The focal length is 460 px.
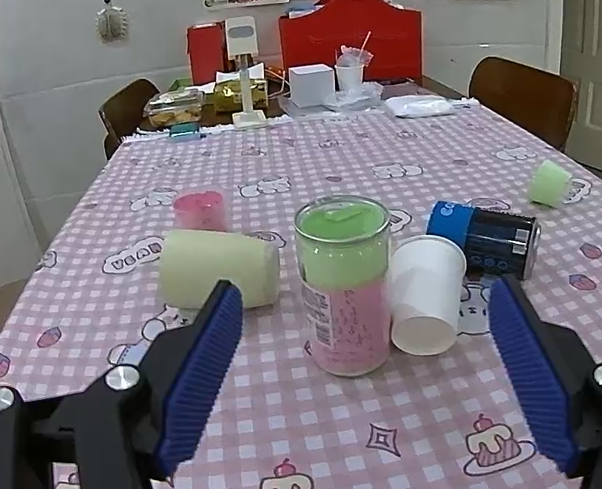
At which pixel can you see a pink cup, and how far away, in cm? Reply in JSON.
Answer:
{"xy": [199, 210], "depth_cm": 49.4}

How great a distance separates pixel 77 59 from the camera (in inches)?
51.83

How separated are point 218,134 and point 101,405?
0.896 meters

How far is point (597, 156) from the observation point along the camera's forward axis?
2.189 metres

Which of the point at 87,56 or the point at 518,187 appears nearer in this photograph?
the point at 518,187

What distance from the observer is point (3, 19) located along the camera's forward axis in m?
1.201

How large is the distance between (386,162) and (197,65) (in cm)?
78.0

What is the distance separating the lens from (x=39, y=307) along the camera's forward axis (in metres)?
0.458

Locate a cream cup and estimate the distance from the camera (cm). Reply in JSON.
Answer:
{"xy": [221, 267], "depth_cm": 40.8}

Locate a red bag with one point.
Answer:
(350, 38)

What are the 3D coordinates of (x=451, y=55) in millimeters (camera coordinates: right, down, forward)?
(523, -658, 1439)

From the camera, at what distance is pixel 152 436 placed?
0.077 metres

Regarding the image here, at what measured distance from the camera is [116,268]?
523mm

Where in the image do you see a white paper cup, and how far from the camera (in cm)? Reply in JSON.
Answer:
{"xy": [424, 294], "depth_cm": 35.5}

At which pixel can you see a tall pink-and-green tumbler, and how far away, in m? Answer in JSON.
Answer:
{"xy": [345, 285], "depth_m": 0.311}

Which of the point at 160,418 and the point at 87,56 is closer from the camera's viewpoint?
the point at 160,418

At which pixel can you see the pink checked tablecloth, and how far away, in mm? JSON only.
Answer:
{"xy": [360, 422], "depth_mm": 322}

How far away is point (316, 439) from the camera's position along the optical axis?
313 millimetres

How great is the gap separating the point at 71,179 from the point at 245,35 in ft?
3.280

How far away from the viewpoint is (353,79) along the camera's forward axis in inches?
41.90

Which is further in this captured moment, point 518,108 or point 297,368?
point 518,108

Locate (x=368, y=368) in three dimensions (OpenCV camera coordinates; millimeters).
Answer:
(52, 101, 356)

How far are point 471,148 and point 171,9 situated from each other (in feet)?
3.492
